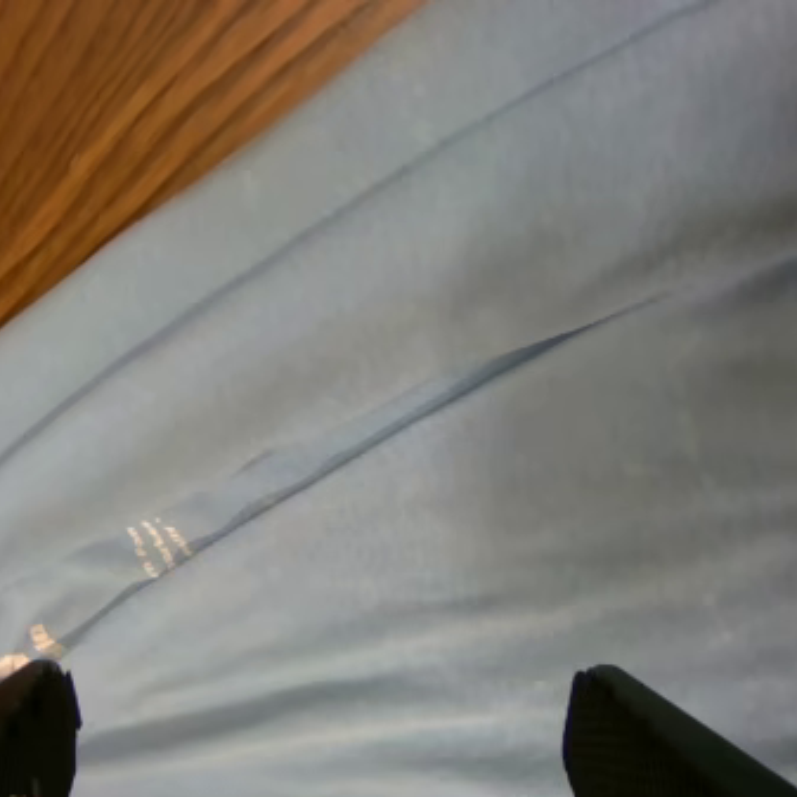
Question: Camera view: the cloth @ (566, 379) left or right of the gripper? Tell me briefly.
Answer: My answer: right.

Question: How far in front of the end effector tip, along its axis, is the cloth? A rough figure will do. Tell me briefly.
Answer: Still 112 mm.

